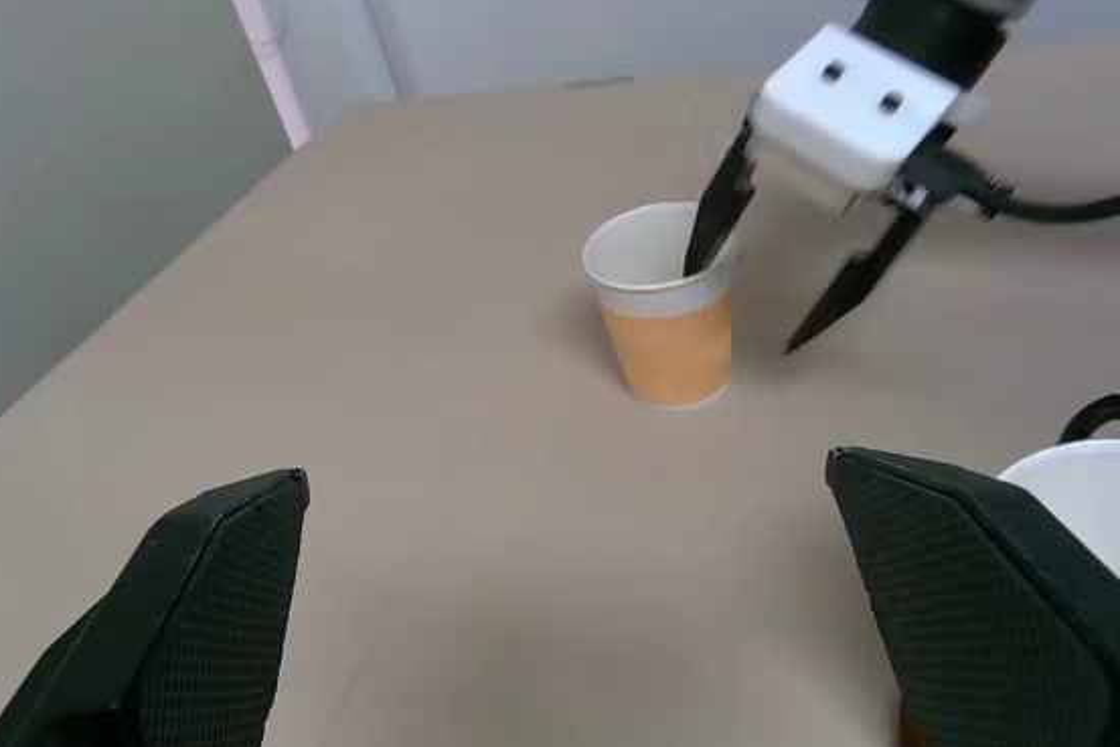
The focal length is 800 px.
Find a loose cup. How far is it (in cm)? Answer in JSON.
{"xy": [665, 302], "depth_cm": 35.4}
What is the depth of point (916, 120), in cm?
24.7
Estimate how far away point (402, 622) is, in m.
0.346
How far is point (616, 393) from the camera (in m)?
0.415
